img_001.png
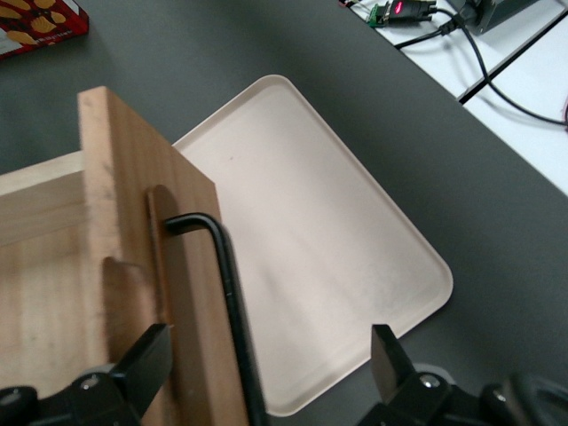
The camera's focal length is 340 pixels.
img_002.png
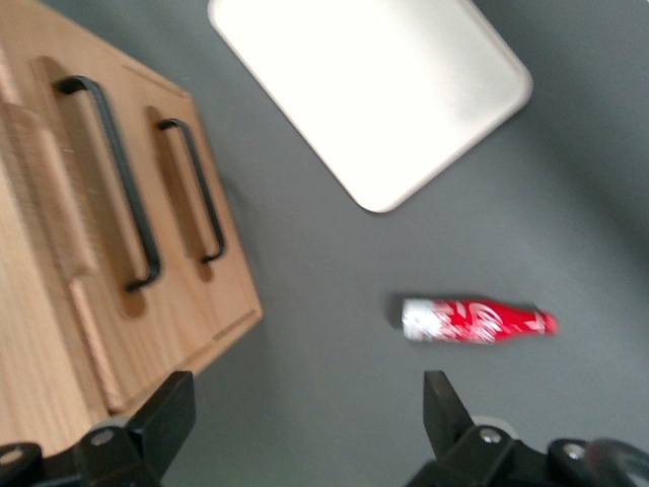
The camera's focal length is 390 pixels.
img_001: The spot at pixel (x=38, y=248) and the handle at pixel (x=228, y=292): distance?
Around 23.7 cm.

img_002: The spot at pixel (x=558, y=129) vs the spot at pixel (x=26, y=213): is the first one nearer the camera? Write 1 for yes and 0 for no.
0

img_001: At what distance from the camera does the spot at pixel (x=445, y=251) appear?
The spot at pixel (x=445, y=251) sits about 40.4 cm away.

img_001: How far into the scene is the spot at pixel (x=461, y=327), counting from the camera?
The depth is 38.3 cm.

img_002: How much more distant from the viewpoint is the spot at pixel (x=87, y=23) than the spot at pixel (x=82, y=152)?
Roughly 26.0 cm.

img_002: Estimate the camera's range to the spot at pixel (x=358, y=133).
It's roughly 53.4 cm from the lens.

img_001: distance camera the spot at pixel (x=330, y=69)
Depth: 48.6 cm.

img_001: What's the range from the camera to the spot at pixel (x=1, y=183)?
Around 25.4 cm.

